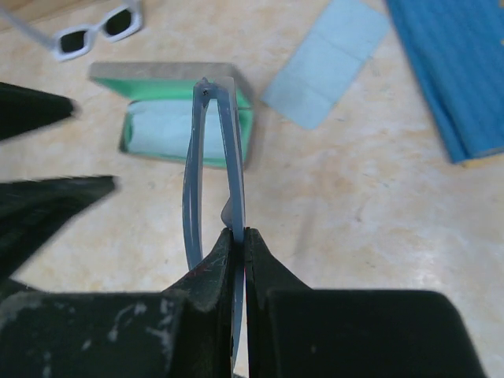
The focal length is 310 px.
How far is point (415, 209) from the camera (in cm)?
27.6
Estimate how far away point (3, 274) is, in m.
0.142
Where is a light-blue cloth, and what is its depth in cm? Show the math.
Location: (349, 29)
Opposite edges: (302, 43), (352, 79)
Size in pixels = √((352 − 302)² + (79 − 43)²) = 62 px
Actual size ≈ 6.6 cm
Distance from the camera = focal length × actual size / size in pixels = 310 × 6.6 / 62 = 33.0 cm
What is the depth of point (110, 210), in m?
0.377
